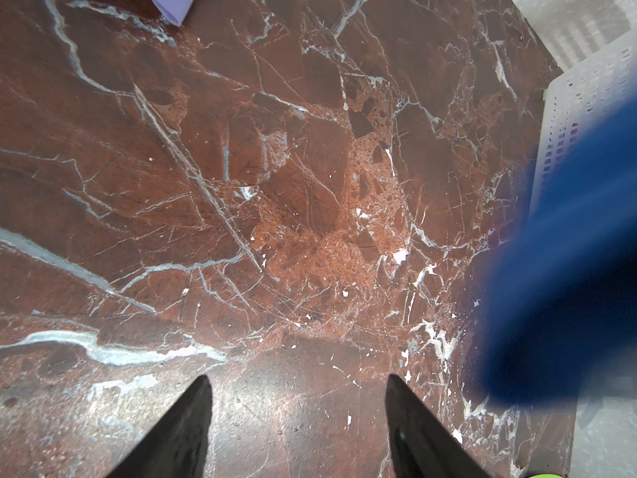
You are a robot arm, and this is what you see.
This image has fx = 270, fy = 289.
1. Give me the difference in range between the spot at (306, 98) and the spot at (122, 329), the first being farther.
6.6 cm
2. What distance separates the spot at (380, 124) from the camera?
26.9 cm
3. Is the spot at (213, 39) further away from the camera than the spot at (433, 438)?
Yes
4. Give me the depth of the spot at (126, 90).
15.5 cm
